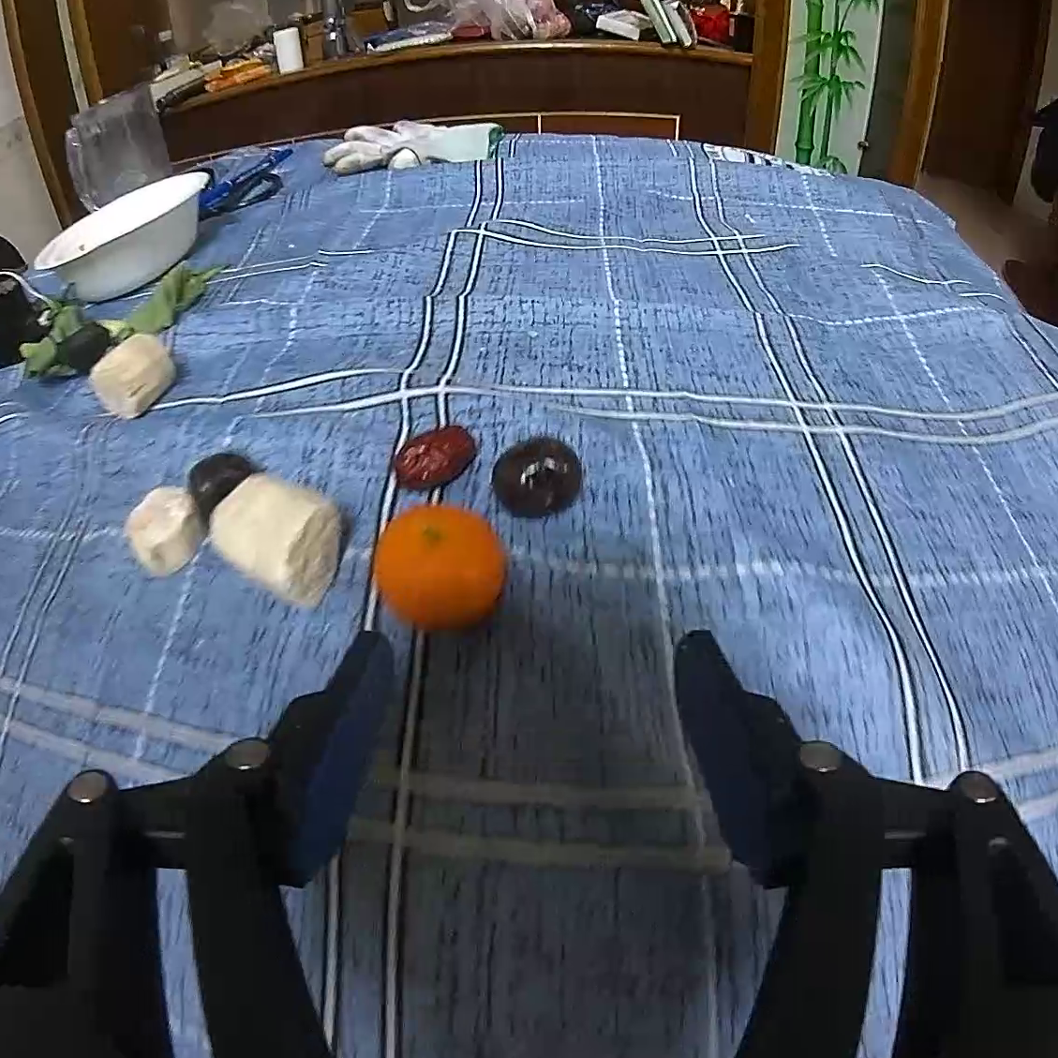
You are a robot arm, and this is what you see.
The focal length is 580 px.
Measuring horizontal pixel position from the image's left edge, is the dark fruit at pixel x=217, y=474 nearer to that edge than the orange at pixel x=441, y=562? yes
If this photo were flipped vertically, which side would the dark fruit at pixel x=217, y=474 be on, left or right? left
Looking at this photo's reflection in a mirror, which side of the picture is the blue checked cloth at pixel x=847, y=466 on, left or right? left
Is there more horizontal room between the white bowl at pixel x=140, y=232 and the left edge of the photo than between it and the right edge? no
